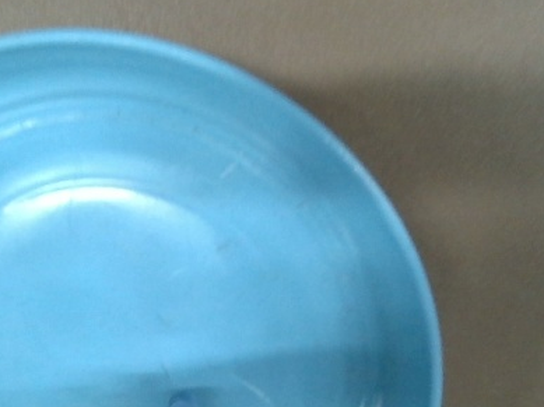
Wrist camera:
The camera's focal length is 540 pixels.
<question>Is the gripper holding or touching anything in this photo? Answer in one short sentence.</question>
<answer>No gripper fingers are visible, and nothing can be seen being held.</answer>
<question>From the camera's point of view, is the surface at column 519, row 140 more than 9.3 inches away?</question>
<answer>No.</answer>
<question>depth of the surface at column 274, row 25
Report lengths in inches.</question>
<answer>Roughly 6 inches.</answer>
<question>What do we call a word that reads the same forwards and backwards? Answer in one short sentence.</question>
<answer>A word that reads the same in both directions is called a palindrome.</answer>
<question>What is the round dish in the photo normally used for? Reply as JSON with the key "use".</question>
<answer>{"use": "holding or serving food"}</answer>
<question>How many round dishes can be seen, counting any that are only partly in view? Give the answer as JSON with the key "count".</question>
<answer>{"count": 1}</answer>
<question>What is the depth value of the sky blue plate at column 354, row 196 in inches?</question>
<answer>Roughly 6 inches.</answer>
<question>Estimate the camera's range to the surface at column 99, row 172. Report lengths in inches.</question>
<answer>Roughly 6 inches.</answer>
